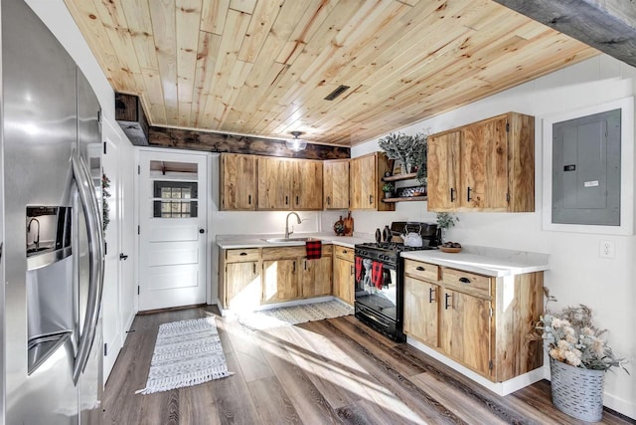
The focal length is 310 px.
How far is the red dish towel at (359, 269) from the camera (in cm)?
382.7
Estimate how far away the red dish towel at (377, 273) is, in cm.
344.9
